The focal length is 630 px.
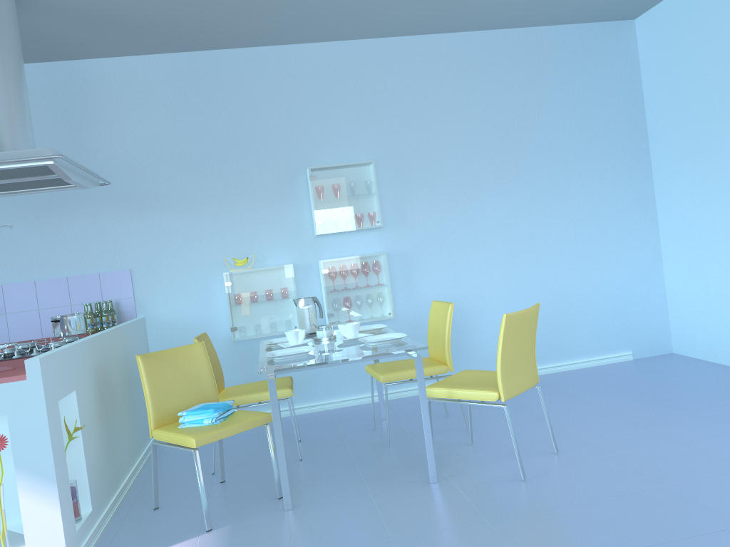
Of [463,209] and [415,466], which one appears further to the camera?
[463,209]

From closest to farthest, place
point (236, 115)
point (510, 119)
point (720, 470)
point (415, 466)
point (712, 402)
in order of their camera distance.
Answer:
point (720, 470) < point (415, 466) < point (712, 402) < point (236, 115) < point (510, 119)

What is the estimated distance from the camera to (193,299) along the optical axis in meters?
4.20

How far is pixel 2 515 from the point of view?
2.23m

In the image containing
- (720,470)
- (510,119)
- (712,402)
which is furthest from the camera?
(510,119)

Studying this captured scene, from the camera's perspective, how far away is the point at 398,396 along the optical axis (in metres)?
4.40

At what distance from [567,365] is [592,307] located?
46 centimetres

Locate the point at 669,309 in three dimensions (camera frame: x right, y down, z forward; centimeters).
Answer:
(227, 27, 473)

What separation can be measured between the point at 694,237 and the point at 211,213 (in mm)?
3278

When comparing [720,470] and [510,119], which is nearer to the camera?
[720,470]

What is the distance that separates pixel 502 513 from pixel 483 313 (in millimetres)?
2273

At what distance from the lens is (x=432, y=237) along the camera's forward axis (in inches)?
175

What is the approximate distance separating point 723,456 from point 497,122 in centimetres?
270

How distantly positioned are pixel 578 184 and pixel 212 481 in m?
3.23

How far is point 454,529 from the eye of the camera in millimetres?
2260

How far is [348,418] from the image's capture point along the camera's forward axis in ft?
13.2

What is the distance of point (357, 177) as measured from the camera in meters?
4.20

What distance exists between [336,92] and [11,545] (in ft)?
10.6

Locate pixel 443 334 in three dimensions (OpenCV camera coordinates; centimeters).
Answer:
(43, 34, 349)

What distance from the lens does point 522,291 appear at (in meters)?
4.56

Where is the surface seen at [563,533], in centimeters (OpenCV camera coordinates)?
(67, 87, 213)

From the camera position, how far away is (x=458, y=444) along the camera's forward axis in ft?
10.6

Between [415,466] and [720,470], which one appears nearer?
[720,470]
